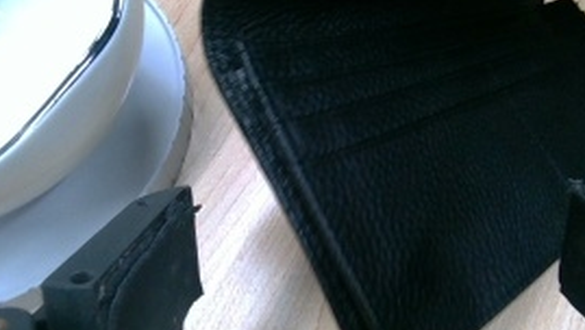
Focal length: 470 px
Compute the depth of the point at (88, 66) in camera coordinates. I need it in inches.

approximately 5.0in

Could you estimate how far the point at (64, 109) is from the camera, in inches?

approximately 4.9in

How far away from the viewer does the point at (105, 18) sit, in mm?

approximately 137mm

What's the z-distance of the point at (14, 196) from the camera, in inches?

approximately 5.2in

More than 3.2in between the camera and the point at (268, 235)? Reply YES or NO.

YES

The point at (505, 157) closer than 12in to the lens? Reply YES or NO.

YES

